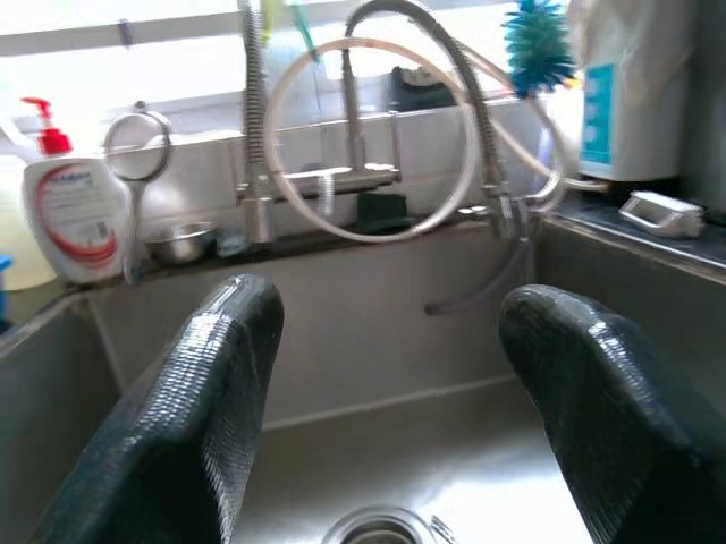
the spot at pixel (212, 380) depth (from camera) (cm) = 6.2
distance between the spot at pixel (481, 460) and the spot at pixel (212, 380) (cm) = 49.4
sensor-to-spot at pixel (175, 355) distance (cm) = 6.4
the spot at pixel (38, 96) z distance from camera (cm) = 46.8
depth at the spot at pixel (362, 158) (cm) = 51.1
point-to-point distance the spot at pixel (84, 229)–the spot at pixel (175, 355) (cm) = 49.1
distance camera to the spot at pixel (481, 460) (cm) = 49.3
